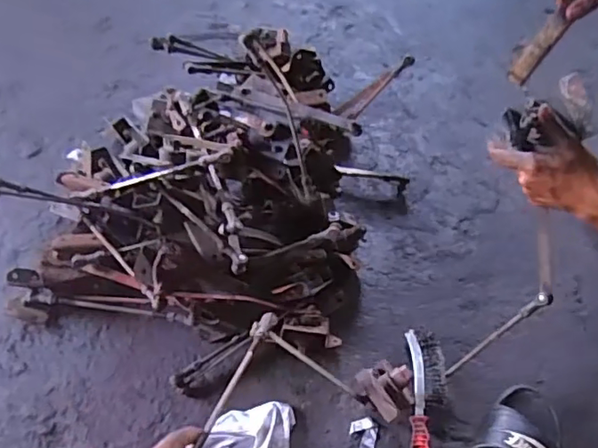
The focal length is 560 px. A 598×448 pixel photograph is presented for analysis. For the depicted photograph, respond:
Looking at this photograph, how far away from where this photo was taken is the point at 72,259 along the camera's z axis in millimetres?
897

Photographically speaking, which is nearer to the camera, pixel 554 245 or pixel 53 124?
pixel 554 245

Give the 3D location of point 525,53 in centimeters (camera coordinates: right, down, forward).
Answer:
(29.2, -21.8, 71.0)

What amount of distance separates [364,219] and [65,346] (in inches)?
20.81

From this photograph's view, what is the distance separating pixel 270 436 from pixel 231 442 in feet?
0.18

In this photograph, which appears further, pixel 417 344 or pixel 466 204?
pixel 466 204

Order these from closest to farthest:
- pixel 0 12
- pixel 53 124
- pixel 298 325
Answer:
pixel 298 325, pixel 53 124, pixel 0 12

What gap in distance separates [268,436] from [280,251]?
10.88 inches

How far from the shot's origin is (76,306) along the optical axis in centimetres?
92.3

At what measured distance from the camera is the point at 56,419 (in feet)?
2.74

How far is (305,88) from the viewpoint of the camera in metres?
1.13

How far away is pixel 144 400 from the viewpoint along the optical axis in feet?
2.80

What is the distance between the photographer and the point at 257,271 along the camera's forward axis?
89.0 cm

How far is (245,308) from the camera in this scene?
2.941ft

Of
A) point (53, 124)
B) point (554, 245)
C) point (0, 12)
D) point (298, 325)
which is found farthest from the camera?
point (0, 12)

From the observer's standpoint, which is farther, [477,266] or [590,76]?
[590,76]

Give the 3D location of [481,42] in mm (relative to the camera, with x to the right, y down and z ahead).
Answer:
(429, -424, 1302)

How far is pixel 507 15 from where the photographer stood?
1362 millimetres

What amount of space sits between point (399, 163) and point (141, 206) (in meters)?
0.48

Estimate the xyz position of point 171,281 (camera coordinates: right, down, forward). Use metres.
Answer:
(-0.194, 0.090, 0.887)

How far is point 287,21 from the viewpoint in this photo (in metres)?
1.36

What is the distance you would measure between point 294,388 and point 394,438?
0.553 feet

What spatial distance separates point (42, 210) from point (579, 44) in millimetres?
1186
